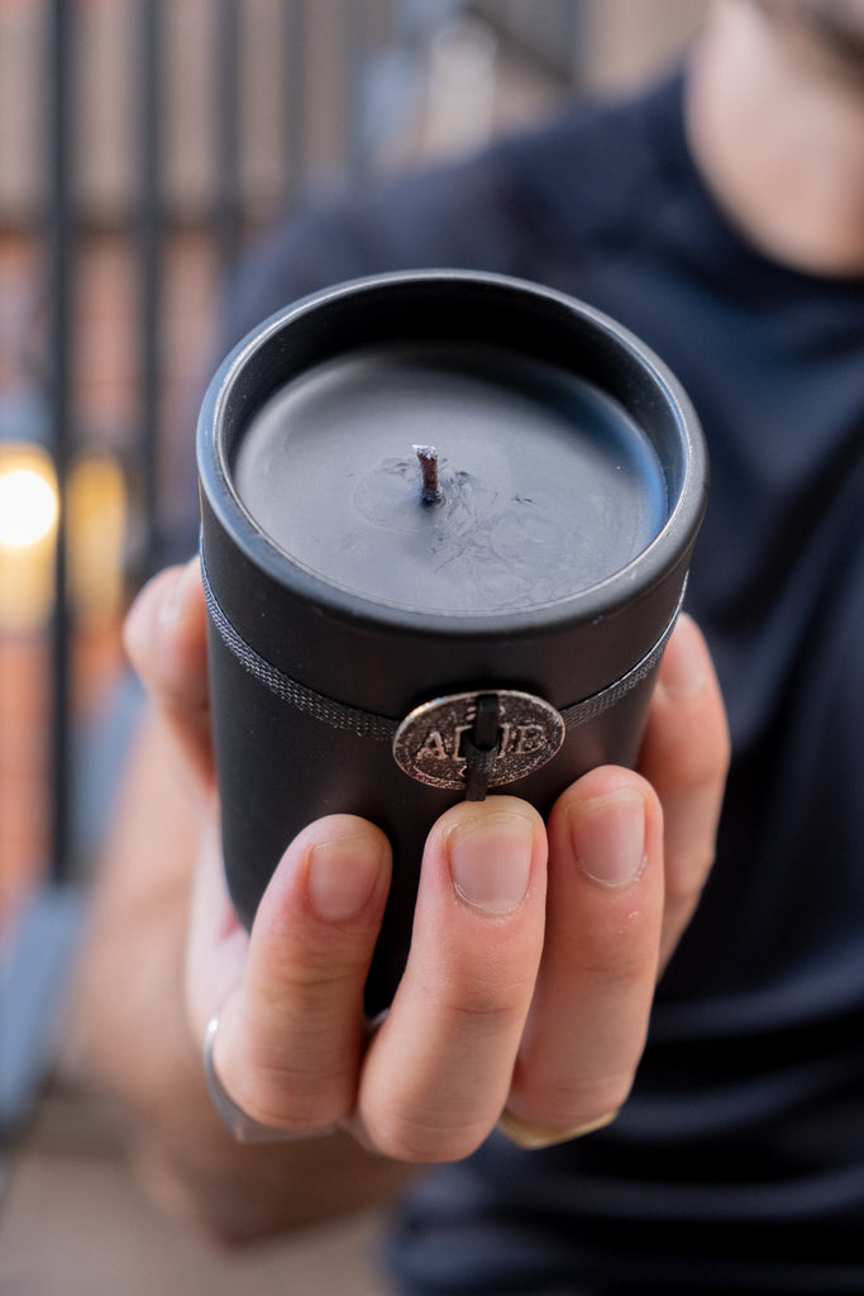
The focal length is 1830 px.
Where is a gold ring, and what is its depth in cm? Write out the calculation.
Location: (545, 1132)
Endpoints: (501, 1133), (610, 1124)
Apparent span = √((610 - 501)² + (1133 - 1124)²) = 109 px
Actual span ≈ 2.0 cm
Distance = focal length · actual span / apparent span = 1830 · 2.0 / 109 = 33.6 cm
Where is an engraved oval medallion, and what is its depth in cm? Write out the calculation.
Location: (456, 720)
Endpoints: (392, 748), (563, 727)
Apparent span = √((563 - 392)² + (748 - 727)²) = 172 px
Actual span ≈ 2.2 cm
Distance = focal length · actual span / apparent span = 1830 · 2.2 / 172 = 23.4 cm
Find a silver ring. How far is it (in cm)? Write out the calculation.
Location: (234, 1110)
Endpoints: (201, 1049), (277, 1142)
Apparent span = √((277 - 201)² + (1142 - 1049)²) = 120 px
Actual span ≈ 2.1 cm
Distance = focal length · actual span / apparent span = 1830 · 2.1 / 120 = 32.0 cm
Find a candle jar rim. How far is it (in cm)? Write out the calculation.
Location: (442, 295)
Endpoints: (205, 396), (706, 460)
Apparent span = √((706 - 205)² + (460 - 396)²) = 505 px
Actual span ≈ 7.0 cm
Distance = focal length · actual span / apparent span = 1830 · 7.0 / 505 = 25.4 cm
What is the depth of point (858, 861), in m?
0.41
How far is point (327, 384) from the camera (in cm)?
26.5
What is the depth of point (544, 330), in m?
0.27
